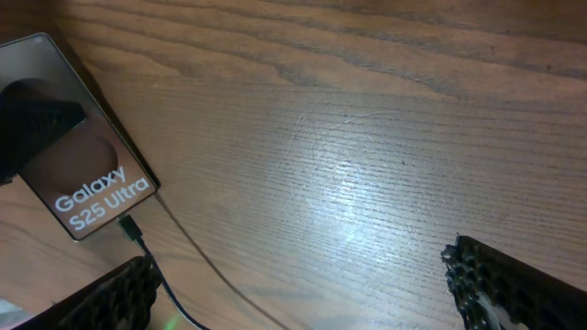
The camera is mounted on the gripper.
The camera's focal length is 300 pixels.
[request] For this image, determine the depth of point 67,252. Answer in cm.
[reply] Somewhere near 39.6 centimeters.
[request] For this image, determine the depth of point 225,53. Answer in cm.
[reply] Somewhere near 20.6 centimeters.
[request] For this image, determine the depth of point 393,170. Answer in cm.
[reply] Somewhere near 19.4 centimeters.
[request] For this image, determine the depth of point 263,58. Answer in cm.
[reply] Somewhere near 19.7 centimeters.
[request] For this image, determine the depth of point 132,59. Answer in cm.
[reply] Somewhere near 23.6 centimeters.
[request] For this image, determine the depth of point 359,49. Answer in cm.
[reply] Somewhere near 17.4 centimeters.
